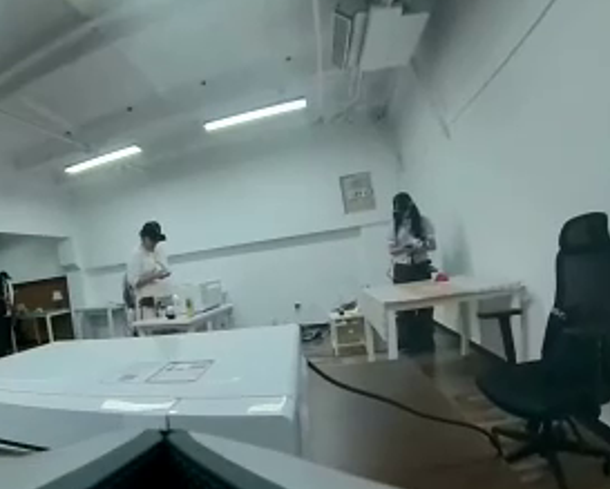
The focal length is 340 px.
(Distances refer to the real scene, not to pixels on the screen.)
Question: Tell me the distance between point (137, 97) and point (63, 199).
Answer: Approximately 262.9 centimeters.

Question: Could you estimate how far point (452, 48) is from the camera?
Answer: Approximately 276.2 centimeters.

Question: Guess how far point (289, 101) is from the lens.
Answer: Approximately 373.3 centimeters.

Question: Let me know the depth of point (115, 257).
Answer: Approximately 506.8 centimeters.

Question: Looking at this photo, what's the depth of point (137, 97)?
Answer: Approximately 373.1 centimeters.

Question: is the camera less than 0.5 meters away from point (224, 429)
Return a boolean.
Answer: True

